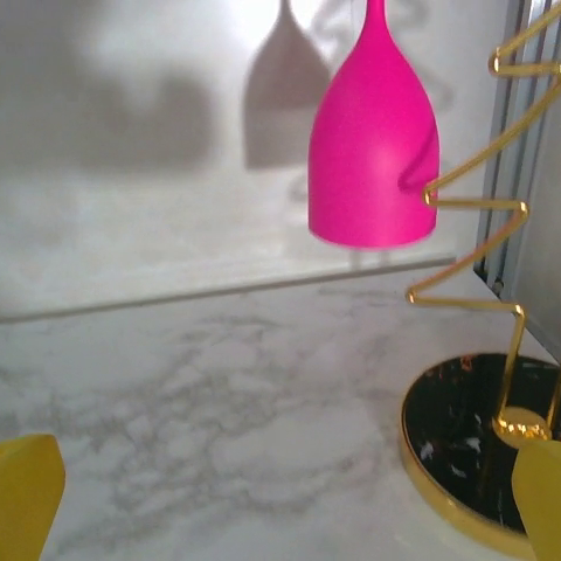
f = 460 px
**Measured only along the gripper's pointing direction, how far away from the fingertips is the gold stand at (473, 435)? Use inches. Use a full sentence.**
In the pointing direction, the distance still to close between the jaws and the gold stand at (473, 435) is 6.5in.

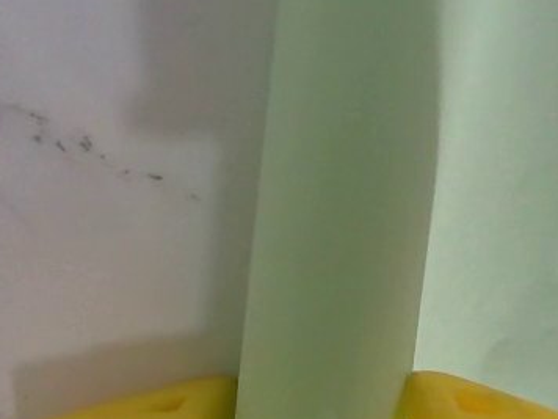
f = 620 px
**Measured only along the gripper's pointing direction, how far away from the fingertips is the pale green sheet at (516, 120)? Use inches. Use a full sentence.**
In the pointing direction, the distance still to close between the jaws and the pale green sheet at (516, 120) is 0.9in.

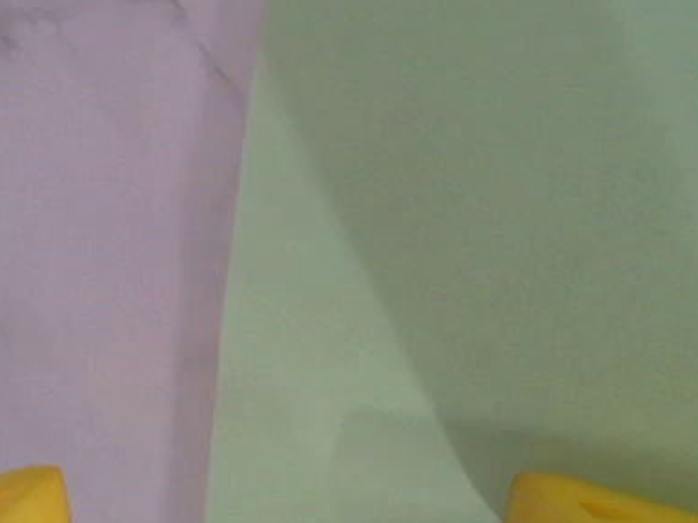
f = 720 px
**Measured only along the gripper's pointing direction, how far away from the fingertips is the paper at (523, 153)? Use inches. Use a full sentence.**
In the pointing direction, the distance still to close between the jaws and the paper at (523, 153) is 0.7in.

